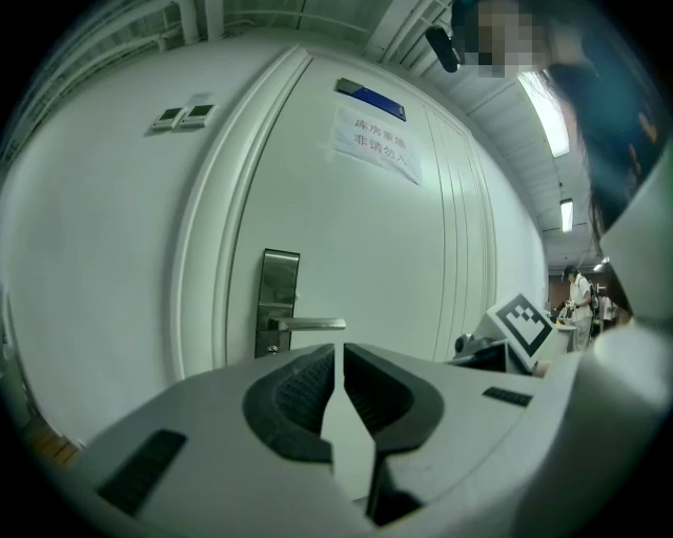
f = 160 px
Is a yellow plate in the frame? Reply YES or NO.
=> NO
What's the distance to pixel column 329, row 191 from the camera position?
=> 34.6 cm
Can the camera see the paper sign right now? Reply YES or NO.
=> YES
What is the depth value of pixel column 296, row 275?
=> 30.6 cm
